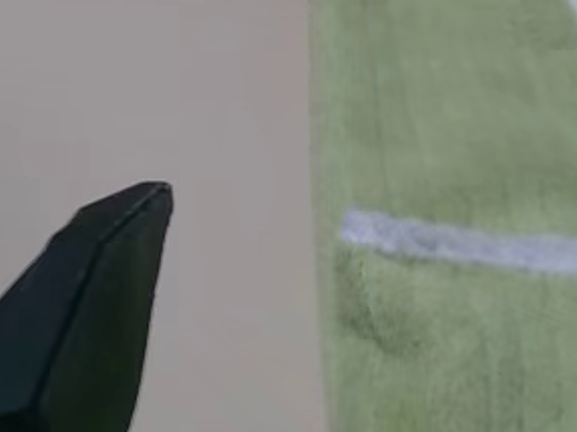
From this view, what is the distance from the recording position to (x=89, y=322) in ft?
0.307

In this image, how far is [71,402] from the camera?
8.8cm

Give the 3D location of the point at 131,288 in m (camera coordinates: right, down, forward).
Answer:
(-0.021, 0.010, 0.110)

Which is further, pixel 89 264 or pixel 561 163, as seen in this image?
pixel 561 163

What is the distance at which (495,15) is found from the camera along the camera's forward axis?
0.308m

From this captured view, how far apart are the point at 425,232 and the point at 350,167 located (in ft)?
0.104

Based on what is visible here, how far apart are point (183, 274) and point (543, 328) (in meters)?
0.100

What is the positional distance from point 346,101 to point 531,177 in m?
0.065

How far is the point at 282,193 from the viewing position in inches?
9.78

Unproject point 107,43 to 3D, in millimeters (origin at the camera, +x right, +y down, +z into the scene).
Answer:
(-66, -63, 287)

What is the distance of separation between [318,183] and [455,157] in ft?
0.150

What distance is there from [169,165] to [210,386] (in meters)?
0.077

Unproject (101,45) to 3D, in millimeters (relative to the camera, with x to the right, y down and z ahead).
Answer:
(-68, -62, 286)

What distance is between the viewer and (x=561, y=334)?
21.7 centimetres

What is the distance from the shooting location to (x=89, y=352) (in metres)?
0.093

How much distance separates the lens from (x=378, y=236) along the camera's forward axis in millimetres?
233

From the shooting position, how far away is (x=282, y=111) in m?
0.273

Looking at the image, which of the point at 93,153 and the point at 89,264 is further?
the point at 93,153

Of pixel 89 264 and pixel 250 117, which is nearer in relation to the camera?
pixel 89 264

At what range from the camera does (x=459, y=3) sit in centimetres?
31.1

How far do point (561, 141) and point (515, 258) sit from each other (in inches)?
2.23
